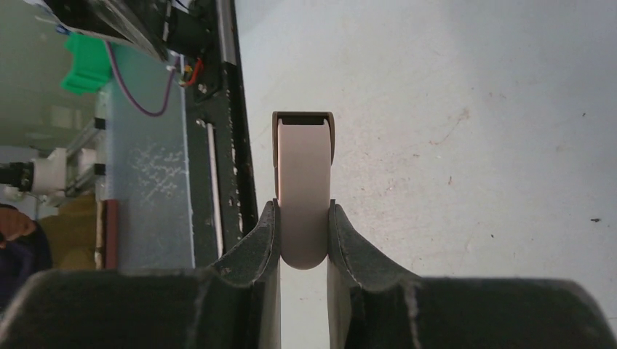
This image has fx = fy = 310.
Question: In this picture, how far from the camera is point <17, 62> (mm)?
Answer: Around 1687 mm.

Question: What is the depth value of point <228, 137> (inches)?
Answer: Point <228, 137> sits about 18.3 in away.

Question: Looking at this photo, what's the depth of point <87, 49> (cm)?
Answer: About 76.7 cm from the camera.

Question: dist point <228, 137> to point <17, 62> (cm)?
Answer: My estimate is 198.8 cm.

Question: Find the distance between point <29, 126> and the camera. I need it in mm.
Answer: Somewhere near 1831 mm.

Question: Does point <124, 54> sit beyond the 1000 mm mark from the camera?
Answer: nope

